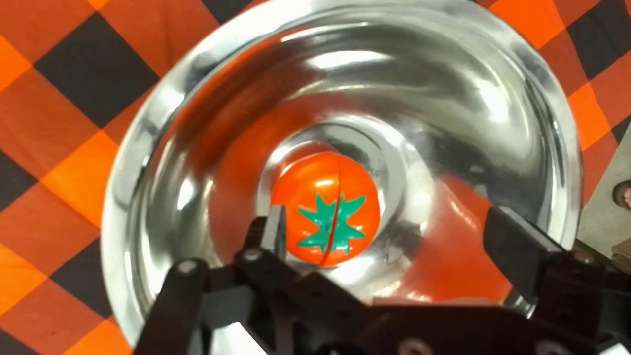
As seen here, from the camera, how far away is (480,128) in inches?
6.90

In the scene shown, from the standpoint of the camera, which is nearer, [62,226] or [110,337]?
[62,226]

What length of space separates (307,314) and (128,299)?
0.093 metres

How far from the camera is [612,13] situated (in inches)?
8.80

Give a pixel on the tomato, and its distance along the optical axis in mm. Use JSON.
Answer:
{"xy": [315, 190], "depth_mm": 173}

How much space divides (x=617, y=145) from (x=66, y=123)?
342 mm

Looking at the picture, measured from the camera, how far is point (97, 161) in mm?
190

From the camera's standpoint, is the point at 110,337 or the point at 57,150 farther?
the point at 110,337

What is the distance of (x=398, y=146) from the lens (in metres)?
0.199

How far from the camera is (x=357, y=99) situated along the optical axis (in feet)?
0.587

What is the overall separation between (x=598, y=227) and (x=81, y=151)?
1648mm

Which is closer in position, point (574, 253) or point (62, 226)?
point (574, 253)

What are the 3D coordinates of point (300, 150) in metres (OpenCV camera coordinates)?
(-0.008, -0.015, 0.194)

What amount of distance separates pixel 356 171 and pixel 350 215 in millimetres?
22

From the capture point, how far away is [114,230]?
0.445 ft

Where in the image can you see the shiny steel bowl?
(434, 78)

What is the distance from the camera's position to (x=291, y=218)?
176mm

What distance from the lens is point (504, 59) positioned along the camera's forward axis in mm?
145

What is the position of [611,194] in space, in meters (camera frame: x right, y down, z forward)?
(1.067, 0.059, 1.307)
